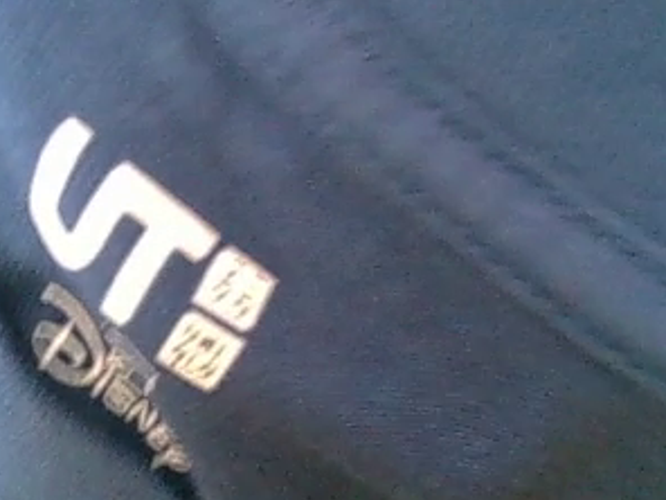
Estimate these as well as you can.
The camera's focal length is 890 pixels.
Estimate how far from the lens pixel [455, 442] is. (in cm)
about 8.3 cm
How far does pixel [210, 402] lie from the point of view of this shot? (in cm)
about 8.7 cm
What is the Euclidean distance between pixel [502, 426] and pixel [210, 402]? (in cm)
about 2.8 cm
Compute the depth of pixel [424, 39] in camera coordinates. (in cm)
about 7.7 cm
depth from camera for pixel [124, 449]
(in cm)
about 9.8 cm
